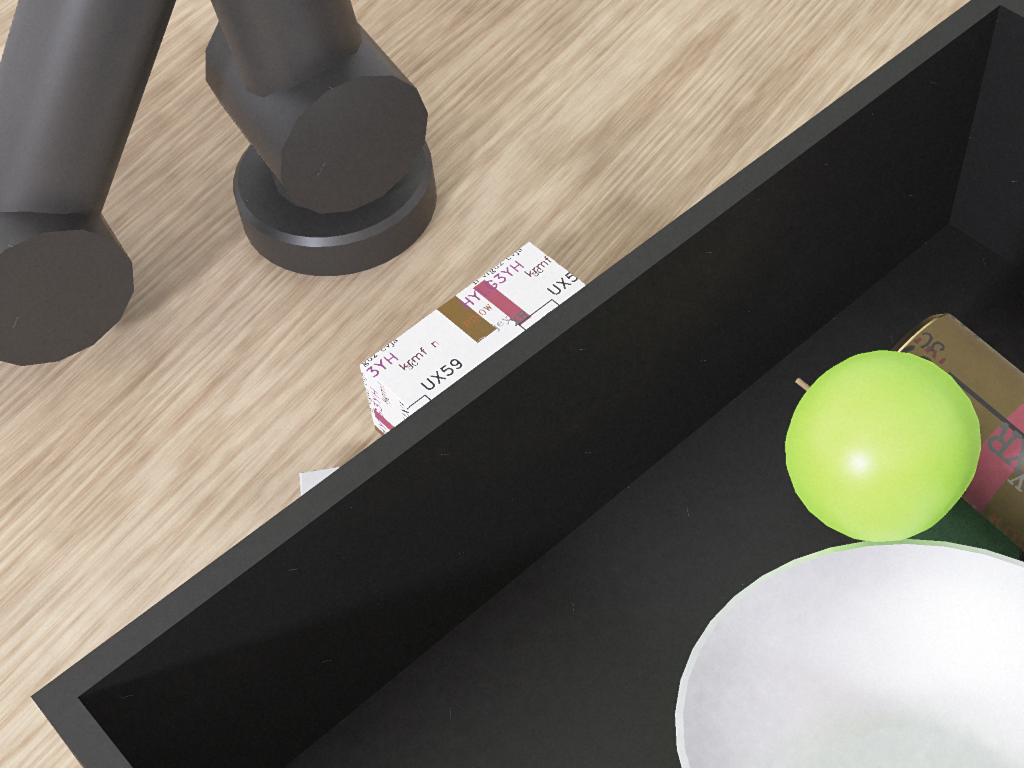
Query: distance camera the spot at column 206, row 281
Result: 94.3 cm
Query: For this image, determine the depth of the spot at column 123, row 435.
Result: 87.4 cm
Query: Work out how far the spot at column 356, row 438 is from the camera's viewpoint.
Result: 86.1 cm
Query: i need the depth for the spot at column 253, row 125
Result: 86.8 cm
Query: Tell me the distance between the camera and the spot at column 725, row 431.
Result: 84.3 cm
